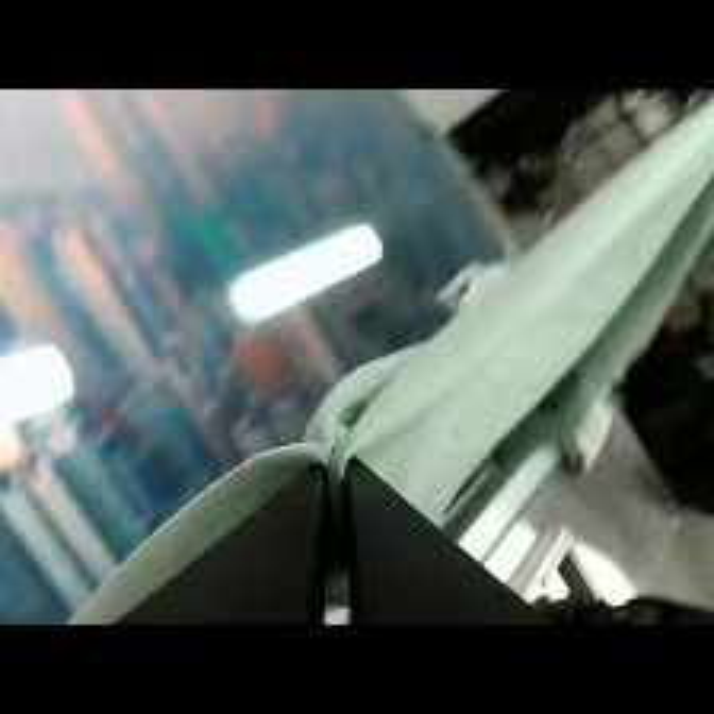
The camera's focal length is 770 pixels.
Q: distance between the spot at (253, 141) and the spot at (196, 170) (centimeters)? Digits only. 10.4
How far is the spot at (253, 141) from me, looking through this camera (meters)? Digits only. 0.851
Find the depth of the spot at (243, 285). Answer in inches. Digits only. 30.1
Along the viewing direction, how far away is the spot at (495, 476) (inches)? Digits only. 37.0
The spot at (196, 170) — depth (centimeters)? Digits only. 77.6
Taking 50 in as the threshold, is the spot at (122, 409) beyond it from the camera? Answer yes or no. No
